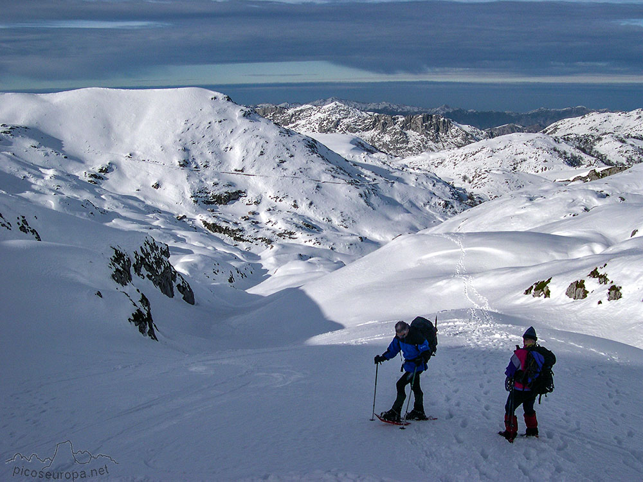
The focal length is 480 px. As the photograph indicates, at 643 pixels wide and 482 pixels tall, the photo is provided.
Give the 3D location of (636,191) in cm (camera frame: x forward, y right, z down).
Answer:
(6725, 4419, -689)

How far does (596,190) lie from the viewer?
218ft

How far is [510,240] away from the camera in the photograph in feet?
121

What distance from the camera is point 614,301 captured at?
68.8 feet

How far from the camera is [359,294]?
3222 centimetres

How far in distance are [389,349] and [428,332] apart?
739 mm

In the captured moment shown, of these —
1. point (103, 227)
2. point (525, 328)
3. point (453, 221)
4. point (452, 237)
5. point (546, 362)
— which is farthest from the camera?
point (453, 221)

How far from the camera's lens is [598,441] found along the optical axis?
8.23 metres

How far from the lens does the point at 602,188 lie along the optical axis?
6806 centimetres

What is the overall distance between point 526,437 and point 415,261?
29.1 meters

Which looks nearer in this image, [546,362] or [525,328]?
[546,362]

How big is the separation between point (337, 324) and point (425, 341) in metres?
20.4

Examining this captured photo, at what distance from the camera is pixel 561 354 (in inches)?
520

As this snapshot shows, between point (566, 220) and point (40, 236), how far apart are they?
45.6 meters

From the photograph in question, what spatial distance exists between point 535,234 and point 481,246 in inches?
217

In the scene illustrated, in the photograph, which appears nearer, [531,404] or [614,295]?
[531,404]

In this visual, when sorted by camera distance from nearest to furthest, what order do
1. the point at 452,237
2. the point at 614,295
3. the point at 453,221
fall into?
the point at 614,295 < the point at 452,237 < the point at 453,221

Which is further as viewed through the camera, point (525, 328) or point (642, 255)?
point (642, 255)

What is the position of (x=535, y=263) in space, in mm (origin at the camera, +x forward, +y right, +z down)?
(33219, 14840, 1580)

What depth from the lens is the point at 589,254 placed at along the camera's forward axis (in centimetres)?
3247

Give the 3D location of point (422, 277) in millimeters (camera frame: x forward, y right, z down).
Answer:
(32812, 6879, 2483)

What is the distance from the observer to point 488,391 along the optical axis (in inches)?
408

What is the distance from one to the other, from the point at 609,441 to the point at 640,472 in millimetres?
993
